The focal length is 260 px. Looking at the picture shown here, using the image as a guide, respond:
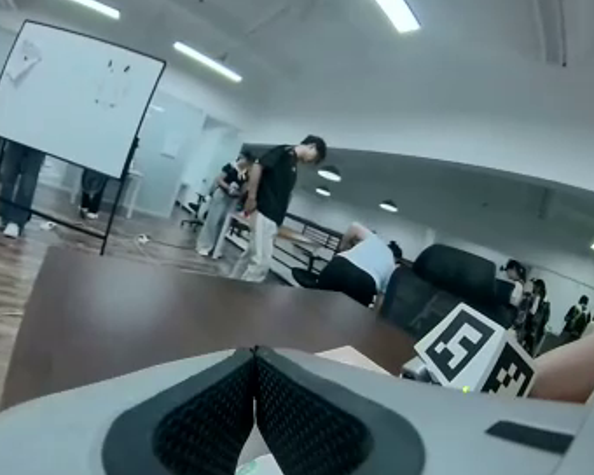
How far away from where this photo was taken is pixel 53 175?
10.555ft

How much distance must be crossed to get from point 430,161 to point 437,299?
92.18 inches

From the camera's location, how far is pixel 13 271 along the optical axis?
1183mm

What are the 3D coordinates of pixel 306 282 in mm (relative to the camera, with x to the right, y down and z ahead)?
(102, 452, 2704)

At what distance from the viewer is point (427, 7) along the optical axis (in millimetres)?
2184

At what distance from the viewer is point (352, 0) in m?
2.512

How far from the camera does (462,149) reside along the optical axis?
2576 millimetres

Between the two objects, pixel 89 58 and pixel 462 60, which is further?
pixel 462 60

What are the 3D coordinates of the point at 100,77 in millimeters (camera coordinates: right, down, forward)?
(-1272, -1075, 1269)

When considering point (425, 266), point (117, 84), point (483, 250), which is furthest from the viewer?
point (483, 250)

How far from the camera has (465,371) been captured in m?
0.177

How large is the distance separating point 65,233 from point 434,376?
3.112 metres

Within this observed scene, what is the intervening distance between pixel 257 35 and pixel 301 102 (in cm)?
137.3

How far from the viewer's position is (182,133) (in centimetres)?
445.9

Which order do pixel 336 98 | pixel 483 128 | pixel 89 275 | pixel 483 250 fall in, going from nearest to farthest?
pixel 89 275
pixel 483 128
pixel 336 98
pixel 483 250

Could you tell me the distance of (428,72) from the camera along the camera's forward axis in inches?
112.26

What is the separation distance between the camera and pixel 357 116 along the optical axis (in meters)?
3.576

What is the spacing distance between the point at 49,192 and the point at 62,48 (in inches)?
116.02

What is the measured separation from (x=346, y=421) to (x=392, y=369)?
0.707 m

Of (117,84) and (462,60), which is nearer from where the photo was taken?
(117,84)

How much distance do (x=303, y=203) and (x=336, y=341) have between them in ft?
23.195

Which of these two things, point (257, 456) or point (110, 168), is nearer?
point (257, 456)

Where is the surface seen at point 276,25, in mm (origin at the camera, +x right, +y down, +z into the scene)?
(-176, -3157, 3268)
